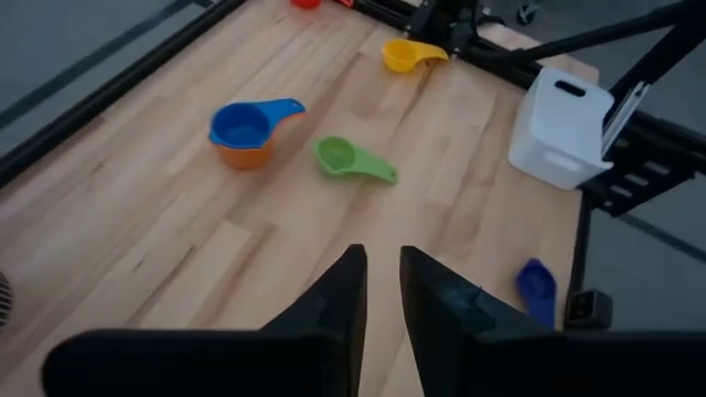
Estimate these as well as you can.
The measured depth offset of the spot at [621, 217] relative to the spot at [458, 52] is 42 inches.
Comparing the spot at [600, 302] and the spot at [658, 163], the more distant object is the spot at [658, 163].
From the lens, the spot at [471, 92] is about 27 inches away.
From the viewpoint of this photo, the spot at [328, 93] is 24 inches away.
